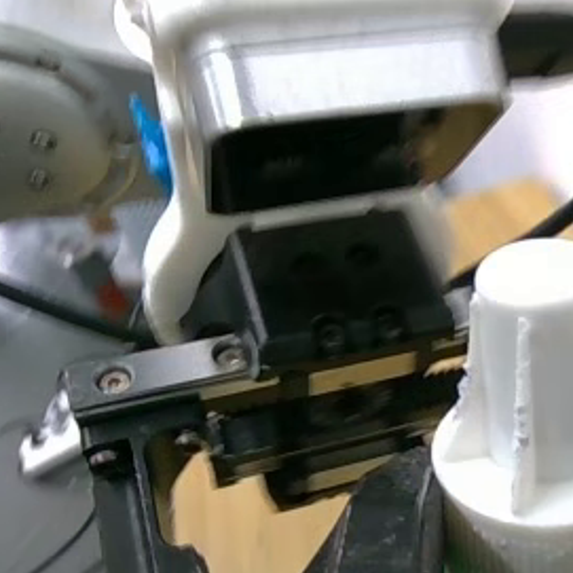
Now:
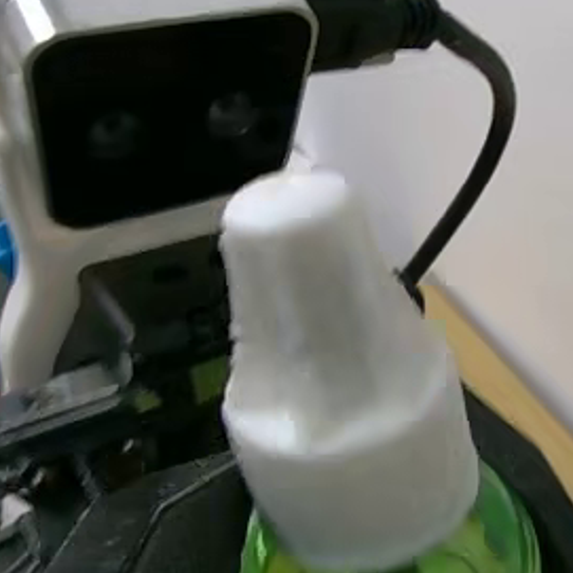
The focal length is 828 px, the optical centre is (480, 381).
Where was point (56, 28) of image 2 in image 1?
moved
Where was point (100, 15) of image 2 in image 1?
moved
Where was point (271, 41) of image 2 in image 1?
moved
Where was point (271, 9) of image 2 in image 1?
moved
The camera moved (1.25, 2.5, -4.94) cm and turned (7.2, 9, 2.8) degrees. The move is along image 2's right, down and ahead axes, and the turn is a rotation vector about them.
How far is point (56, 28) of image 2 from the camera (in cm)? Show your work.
Match in image 1: it moved, so can't triangulate
Depth ≈ 9.9 cm
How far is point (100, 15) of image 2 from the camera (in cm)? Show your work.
Match in image 1: it moved, so can't triangulate
Depth ≈ 10.3 cm
